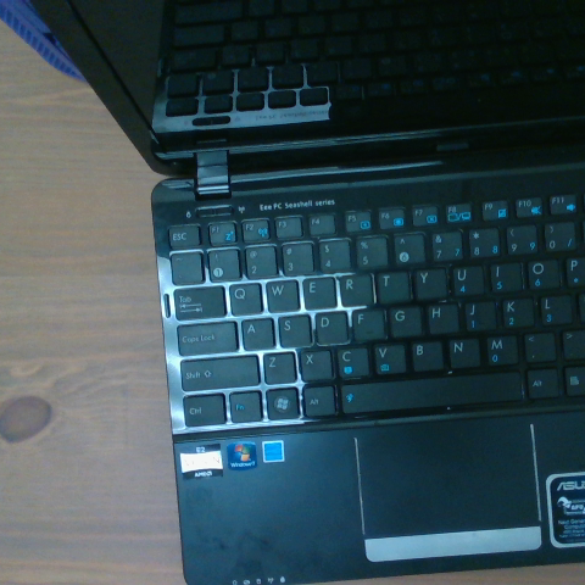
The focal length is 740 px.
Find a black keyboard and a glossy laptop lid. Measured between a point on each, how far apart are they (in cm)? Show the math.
Black keyboard: at (443, 317), depth ≈ 32.7 cm
Glossy laptop lid: at (417, 60), depth ≈ 32.8 cm
Difference across the image ≈ 11.4 cm
Depth difference = 32.8 - 32.7 = 0.1 cm
Distance = √(difference across the image² + depth difference²) = √(11.4² + 0.1²) = 11.4 cm
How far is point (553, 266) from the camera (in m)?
0.327
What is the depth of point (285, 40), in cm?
33.0
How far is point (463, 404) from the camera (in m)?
0.324
